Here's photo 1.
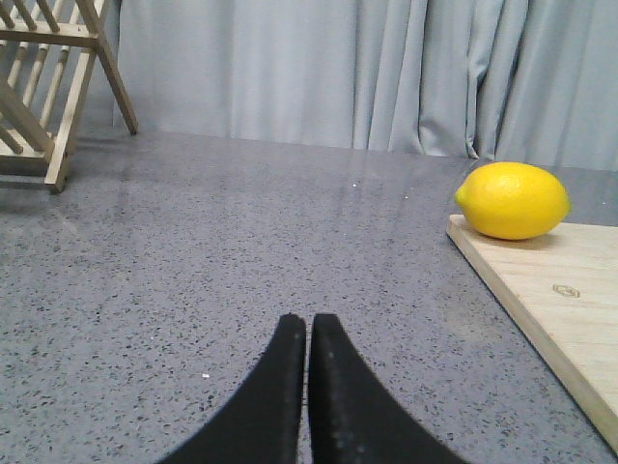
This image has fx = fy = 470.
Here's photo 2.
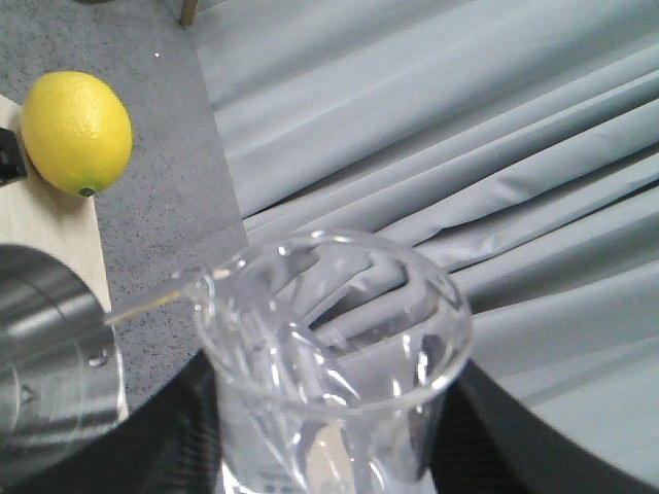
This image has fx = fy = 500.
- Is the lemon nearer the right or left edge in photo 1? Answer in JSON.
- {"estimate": "right"}
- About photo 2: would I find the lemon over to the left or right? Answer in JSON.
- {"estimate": "left"}
